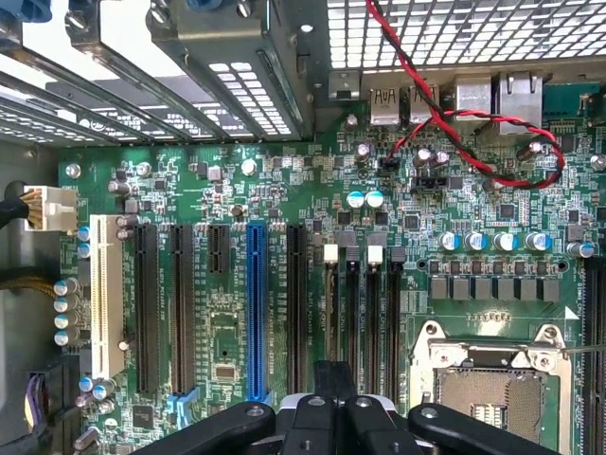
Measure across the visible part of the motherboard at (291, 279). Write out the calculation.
Physical span ≈ 26.9 cm
Edges: (64, 280), (584, 278)
Apparent span = sqrt((584 - 64)^2 + (280 - 278)^2) = 520 px
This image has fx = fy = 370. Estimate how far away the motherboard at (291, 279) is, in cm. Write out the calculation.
Depth = focal length * physical span / apparent span = 370 * 26.9 / 520 = 19.1 cm
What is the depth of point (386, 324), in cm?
18.8
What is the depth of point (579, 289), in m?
0.179
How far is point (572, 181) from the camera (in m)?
0.178
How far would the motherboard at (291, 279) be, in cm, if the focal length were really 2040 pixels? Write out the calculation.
Depth = focal length * physical span / apparent span = 2040 * 26.9 / 520 = 105.5 cm
